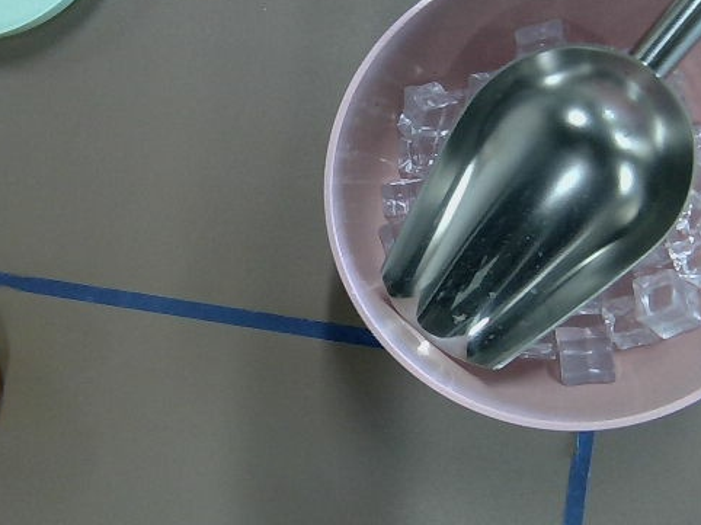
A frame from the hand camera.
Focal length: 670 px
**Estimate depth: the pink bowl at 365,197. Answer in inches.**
12.8

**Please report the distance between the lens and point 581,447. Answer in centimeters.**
36.6

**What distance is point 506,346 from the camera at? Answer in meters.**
0.307

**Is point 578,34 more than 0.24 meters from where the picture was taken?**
Yes.

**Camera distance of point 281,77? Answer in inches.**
15.6

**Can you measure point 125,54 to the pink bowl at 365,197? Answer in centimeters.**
19.1

